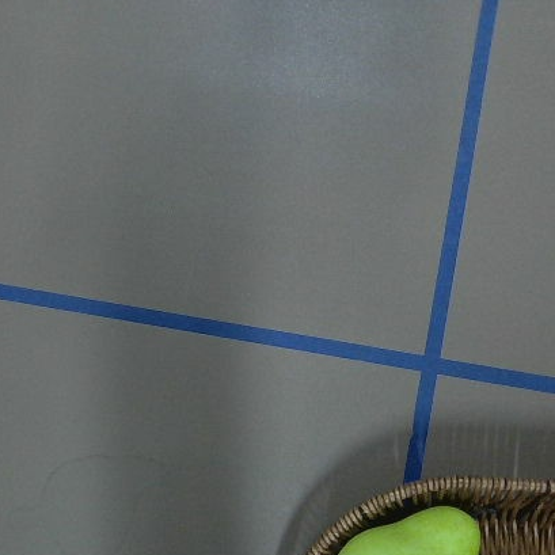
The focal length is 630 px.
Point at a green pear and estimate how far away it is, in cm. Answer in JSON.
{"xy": [430, 548], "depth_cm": 33.9}
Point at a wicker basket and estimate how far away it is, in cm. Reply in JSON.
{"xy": [548, 532], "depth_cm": 38.1}
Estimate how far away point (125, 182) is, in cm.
40.8
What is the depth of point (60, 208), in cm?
41.1
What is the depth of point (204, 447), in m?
0.401
